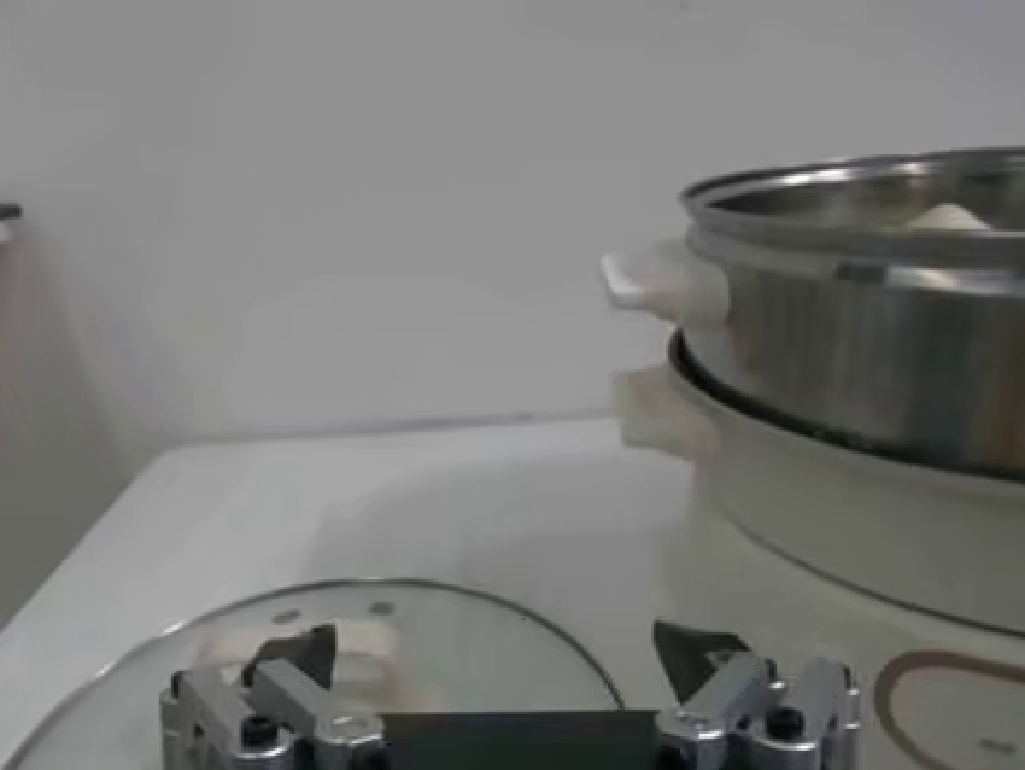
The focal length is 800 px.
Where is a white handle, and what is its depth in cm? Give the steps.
Pixel: (659, 278)
Endpoints: (605, 291), (727, 279)
Size in the image = √((727 − 605)² + (291 − 279)²) = 123 px
Physical size ≈ 4.7 cm
Depth = focal length × physical size / size in the image = 800 × 4.7 / 123 = 30.6 cm
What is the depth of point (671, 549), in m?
0.498
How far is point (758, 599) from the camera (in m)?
0.329
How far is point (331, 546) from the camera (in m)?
0.532
